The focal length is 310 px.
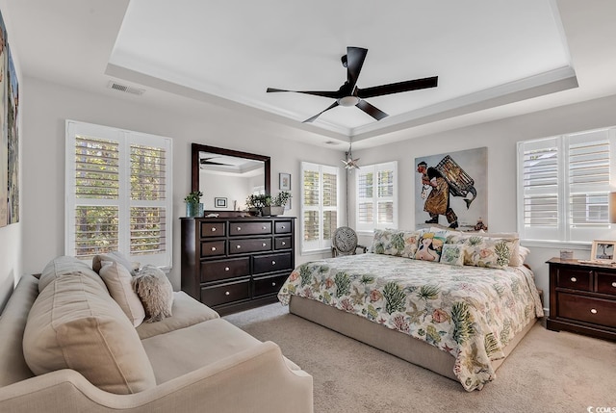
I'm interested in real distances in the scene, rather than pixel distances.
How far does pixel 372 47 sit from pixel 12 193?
2.88m

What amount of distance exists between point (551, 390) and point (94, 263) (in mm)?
3435

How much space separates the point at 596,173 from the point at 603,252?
0.88 meters

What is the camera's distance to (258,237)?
13.9 ft

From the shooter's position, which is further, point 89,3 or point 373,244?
point 373,244

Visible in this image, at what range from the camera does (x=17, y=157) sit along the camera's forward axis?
2.20 metres

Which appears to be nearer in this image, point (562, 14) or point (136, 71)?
point (562, 14)

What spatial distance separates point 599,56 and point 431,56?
4.25ft

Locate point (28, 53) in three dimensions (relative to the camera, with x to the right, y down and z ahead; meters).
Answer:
(-2.25, -1.23, 2.49)

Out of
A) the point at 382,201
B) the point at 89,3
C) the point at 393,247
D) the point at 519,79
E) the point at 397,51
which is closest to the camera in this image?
the point at 89,3

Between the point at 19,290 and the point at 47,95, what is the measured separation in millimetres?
2272

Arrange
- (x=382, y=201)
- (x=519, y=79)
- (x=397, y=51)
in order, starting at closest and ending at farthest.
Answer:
(x=397, y=51)
(x=519, y=79)
(x=382, y=201)

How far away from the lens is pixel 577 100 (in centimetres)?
349

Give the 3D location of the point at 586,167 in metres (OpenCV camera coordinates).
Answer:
(3.17, -0.44, 3.52)

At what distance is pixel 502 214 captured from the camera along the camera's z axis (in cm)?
414

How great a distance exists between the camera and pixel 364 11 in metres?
2.32

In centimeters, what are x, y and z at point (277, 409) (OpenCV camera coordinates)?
(-13, 84, 128)

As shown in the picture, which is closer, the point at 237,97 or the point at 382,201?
the point at 237,97

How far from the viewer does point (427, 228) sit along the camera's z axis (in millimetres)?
4746

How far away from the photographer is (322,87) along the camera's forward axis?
3.65 m

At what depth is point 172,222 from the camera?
3.82 meters

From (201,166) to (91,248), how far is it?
1.56m

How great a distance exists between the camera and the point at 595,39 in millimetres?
2299
